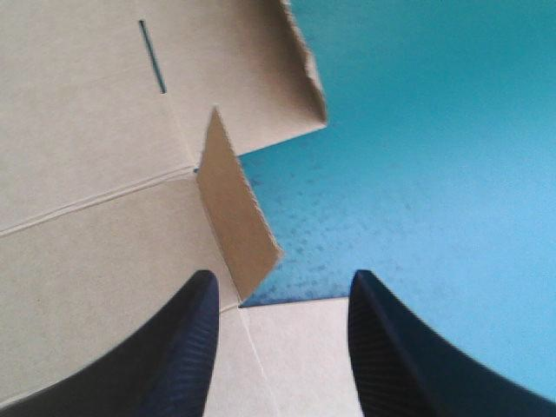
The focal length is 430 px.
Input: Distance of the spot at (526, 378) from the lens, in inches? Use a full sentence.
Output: In camera coordinates, the spot at (526, 378) has a depth of 12.0in.
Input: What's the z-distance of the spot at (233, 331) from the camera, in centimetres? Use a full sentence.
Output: The distance from the camera to the spot at (233, 331) is 27.9cm.
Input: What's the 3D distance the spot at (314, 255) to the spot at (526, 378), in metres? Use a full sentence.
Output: The distance of the spot at (314, 255) from the spot at (526, 378) is about 0.173m.
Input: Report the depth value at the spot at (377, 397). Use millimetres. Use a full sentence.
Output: The spot at (377, 397) sits 93mm from the camera.
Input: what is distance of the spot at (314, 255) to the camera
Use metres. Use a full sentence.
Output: From where the picture was taken, the spot at (314, 255) is about 0.300m away.
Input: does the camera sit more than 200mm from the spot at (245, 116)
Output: Yep
